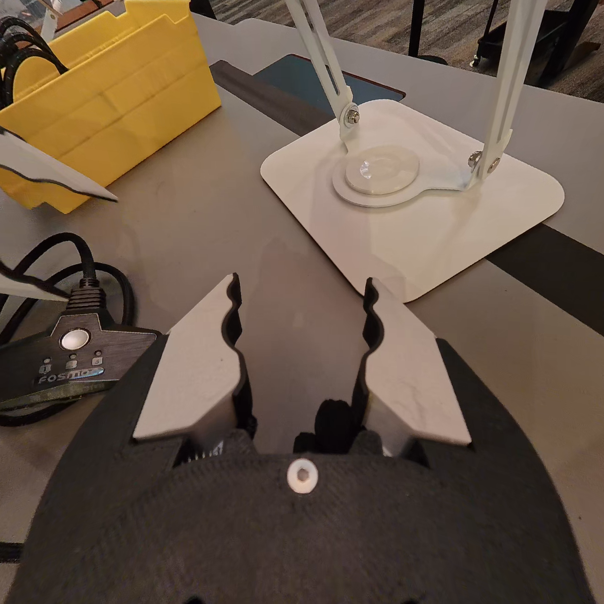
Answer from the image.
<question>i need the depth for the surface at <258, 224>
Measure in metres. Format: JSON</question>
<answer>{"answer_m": 0.241}</answer>
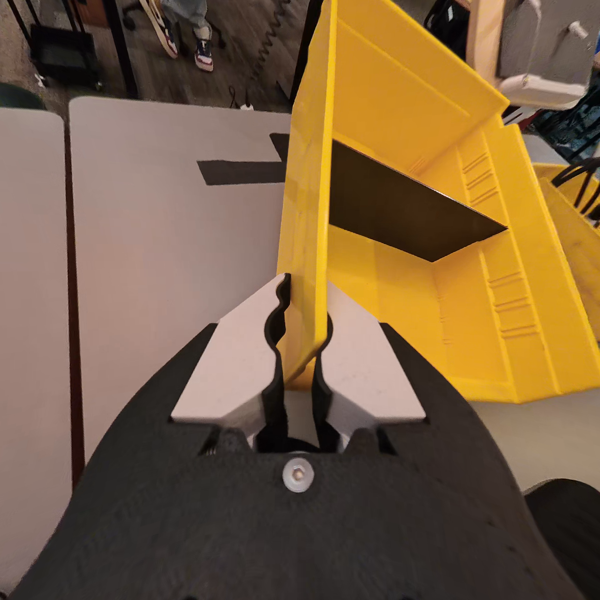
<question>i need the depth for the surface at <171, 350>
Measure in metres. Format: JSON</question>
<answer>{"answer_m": 0.231}</answer>
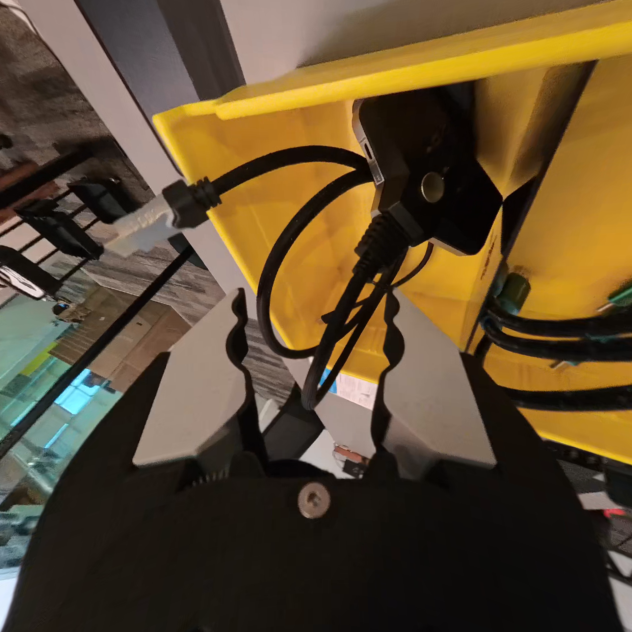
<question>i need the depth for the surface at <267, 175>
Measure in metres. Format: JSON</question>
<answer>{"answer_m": 0.168}</answer>
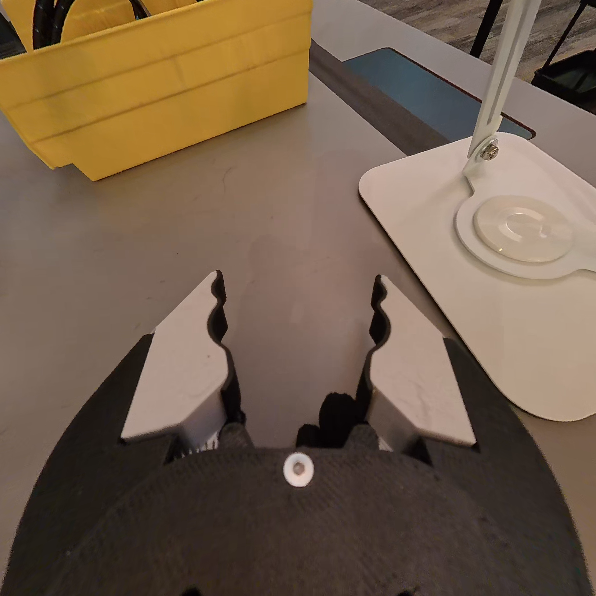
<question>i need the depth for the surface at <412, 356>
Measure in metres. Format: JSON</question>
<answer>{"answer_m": 0.081}</answer>
